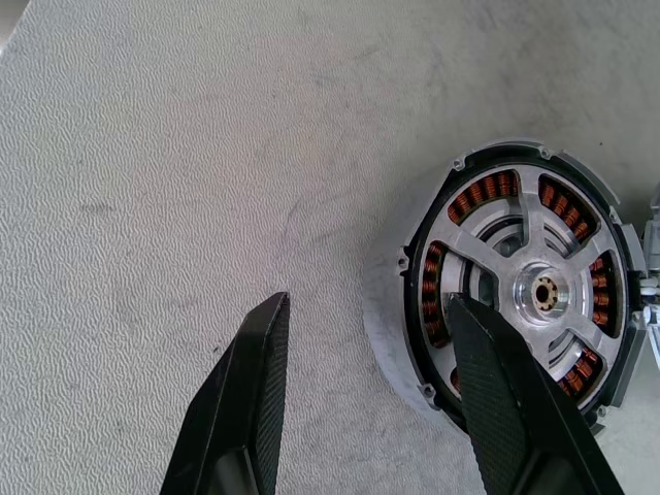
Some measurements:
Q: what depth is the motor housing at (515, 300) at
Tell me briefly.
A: 11 centimetres from the camera.
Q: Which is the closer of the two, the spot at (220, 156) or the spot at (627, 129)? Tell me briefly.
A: The spot at (220, 156), it seems.
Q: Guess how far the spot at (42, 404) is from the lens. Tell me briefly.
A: It's roughly 10 centimetres from the lens.
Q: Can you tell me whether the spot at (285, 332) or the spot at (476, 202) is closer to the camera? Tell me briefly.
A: The spot at (285, 332) is closer.
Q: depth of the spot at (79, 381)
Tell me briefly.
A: The depth is 10 centimetres.
